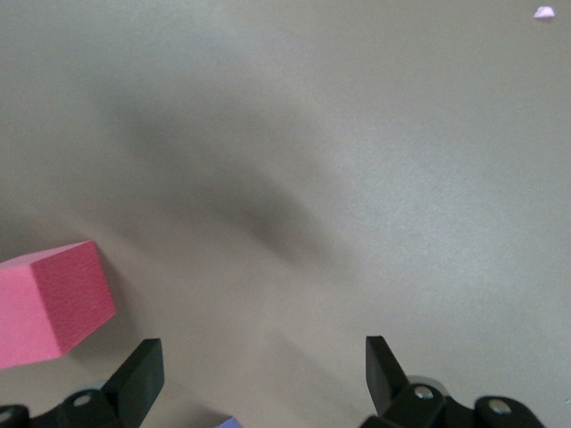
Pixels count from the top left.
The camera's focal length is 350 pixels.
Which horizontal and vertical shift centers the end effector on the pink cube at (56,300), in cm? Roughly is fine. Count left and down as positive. 13, 0
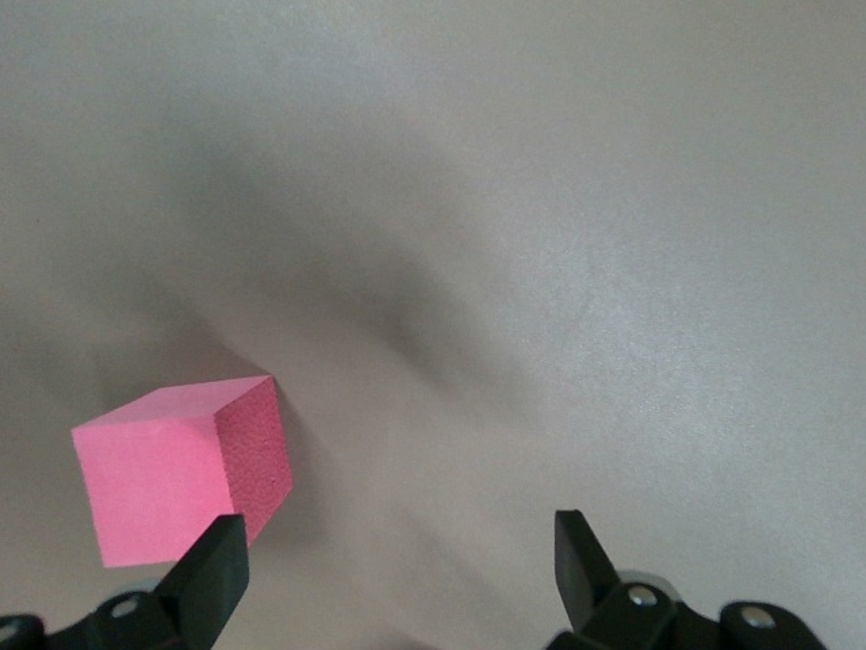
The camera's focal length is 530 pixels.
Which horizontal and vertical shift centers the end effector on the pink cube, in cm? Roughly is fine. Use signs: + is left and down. 9, -1
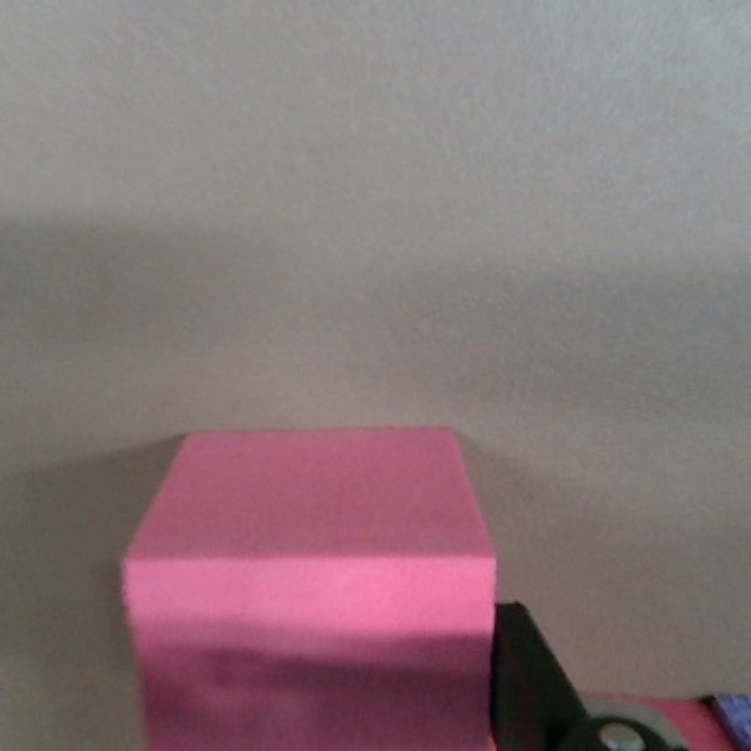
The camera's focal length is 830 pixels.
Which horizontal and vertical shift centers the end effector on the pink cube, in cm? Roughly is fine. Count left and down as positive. -1, -2
